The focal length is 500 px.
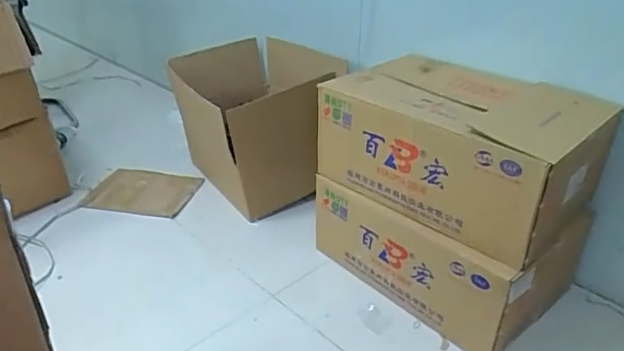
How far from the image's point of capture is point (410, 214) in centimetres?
134.6

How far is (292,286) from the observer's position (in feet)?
5.00

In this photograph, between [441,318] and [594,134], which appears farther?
[441,318]

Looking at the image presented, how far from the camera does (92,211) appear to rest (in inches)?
76.01

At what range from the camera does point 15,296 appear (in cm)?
44.2

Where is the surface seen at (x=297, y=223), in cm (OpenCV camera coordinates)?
(-5.0, 16.9, 174.1)

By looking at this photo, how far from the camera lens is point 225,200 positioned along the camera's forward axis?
2.02 m

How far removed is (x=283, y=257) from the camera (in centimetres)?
163.4

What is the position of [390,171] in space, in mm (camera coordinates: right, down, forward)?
(213, -10, 1343)

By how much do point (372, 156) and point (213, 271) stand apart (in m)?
0.69

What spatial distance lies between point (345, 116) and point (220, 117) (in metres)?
0.55

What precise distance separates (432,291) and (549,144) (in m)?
0.48

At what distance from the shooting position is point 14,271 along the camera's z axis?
431 mm

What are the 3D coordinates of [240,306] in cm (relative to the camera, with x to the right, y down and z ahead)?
(-21.8, 39.8, 151.8)

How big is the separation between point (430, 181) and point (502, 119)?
229mm

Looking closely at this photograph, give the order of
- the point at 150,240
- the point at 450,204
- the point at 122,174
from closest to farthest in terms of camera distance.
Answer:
the point at 450,204
the point at 150,240
the point at 122,174

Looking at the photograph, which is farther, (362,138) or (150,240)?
(150,240)

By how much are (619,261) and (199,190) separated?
1.48m

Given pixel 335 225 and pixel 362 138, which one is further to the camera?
pixel 335 225

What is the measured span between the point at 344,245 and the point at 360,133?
1.272 feet

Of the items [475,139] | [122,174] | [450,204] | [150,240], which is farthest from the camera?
[122,174]

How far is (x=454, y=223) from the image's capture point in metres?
1.24

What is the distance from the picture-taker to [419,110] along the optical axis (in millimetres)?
1314
